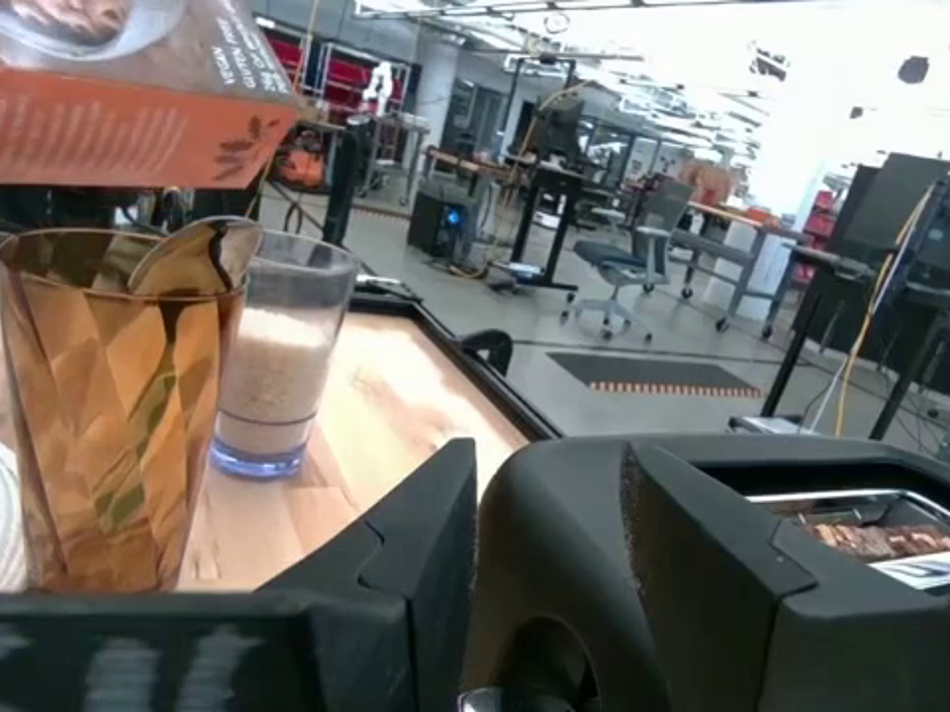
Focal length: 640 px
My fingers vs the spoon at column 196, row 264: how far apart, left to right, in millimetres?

left by 127 millimetres

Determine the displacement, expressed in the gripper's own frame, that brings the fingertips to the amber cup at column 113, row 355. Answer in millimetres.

left by 146 millimetres, down by 23 millimetres and forward by 119 millimetres

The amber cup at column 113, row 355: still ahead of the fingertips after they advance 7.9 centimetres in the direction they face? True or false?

true

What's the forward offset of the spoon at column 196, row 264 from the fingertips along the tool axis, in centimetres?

15.7 centimetres

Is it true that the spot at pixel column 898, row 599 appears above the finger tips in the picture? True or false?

false

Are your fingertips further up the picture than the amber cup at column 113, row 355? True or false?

false

